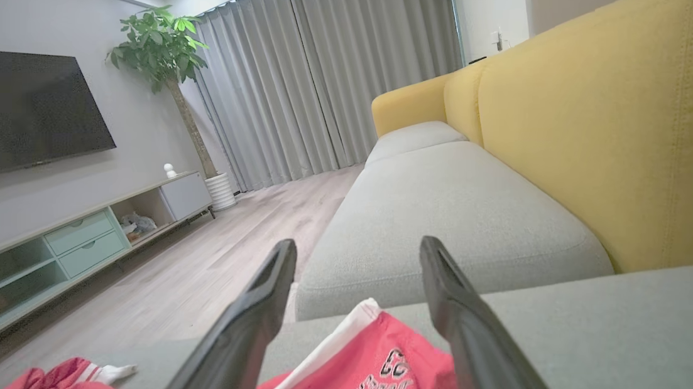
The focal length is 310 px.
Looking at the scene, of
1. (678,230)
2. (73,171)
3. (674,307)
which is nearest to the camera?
(674,307)

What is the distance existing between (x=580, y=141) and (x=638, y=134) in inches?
5.75

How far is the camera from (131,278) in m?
2.011

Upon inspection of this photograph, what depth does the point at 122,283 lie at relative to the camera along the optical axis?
1.988m

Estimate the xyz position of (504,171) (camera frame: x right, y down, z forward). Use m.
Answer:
(0.430, -0.062, 0.836)

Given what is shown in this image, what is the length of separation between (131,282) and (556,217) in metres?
2.321

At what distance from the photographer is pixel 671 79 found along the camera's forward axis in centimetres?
35.8

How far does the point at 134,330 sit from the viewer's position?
4.322 ft

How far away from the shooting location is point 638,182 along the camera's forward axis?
41.9 centimetres

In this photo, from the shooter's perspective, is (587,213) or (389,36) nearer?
(587,213)

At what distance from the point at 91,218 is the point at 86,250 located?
21.0cm

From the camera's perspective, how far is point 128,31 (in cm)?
295.8

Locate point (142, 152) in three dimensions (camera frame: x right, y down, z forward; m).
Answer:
(-1.826, -0.376, 2.837)

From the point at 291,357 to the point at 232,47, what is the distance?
3924mm

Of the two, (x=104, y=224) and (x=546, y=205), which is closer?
(x=546, y=205)

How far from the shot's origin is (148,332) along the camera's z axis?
1269 millimetres

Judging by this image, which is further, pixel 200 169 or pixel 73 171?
pixel 200 169

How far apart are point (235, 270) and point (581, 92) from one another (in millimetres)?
1605

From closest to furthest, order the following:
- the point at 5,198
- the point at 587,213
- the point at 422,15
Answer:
the point at 587,213 < the point at 5,198 < the point at 422,15

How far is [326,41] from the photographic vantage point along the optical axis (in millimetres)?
3410

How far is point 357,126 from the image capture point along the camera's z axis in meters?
3.583

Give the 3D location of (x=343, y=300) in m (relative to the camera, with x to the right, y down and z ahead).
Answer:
(-0.005, 0.189, 0.534)

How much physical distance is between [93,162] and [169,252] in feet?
3.007
